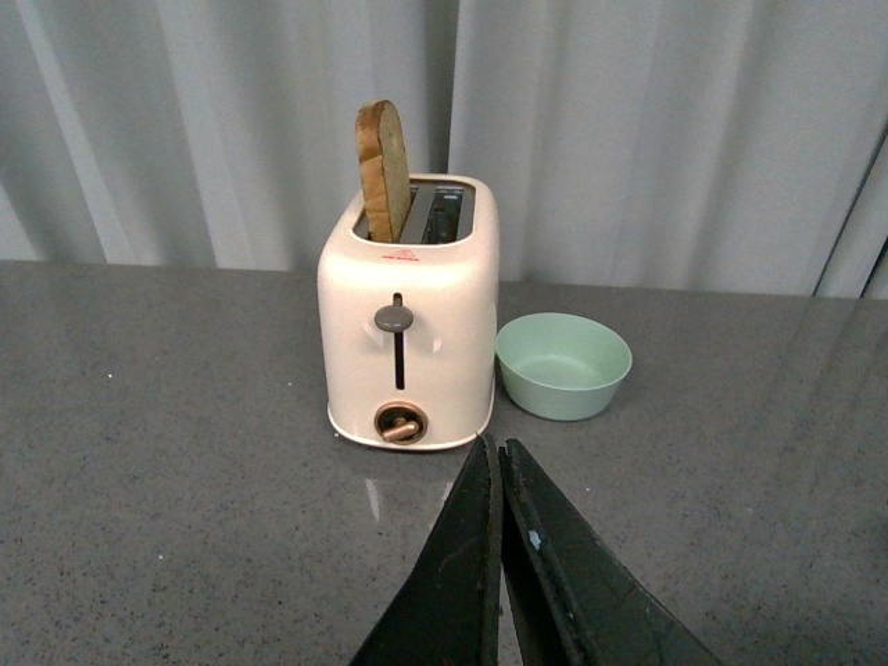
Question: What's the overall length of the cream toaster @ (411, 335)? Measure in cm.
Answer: 18.4 centimetres

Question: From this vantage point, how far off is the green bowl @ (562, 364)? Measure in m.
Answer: 0.547 metres

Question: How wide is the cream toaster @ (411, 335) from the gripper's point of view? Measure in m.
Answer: 0.121 metres

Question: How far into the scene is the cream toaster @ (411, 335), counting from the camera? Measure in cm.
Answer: 36.3 centimetres

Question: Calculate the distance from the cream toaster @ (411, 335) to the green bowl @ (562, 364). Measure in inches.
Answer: 9.1 inches

